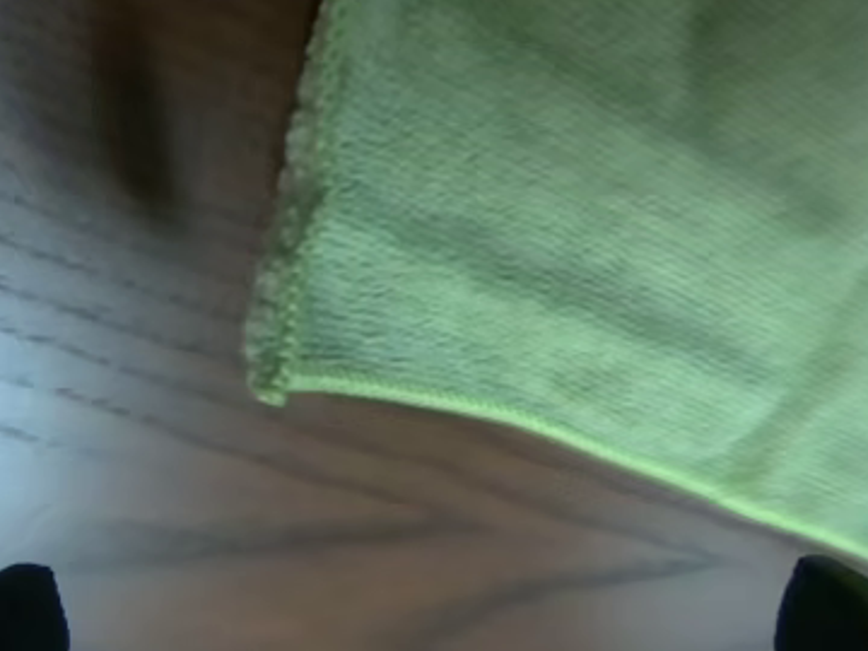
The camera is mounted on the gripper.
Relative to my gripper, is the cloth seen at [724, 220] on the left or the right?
Right, I think.
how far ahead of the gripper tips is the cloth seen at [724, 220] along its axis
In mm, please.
Approx. 90 mm.
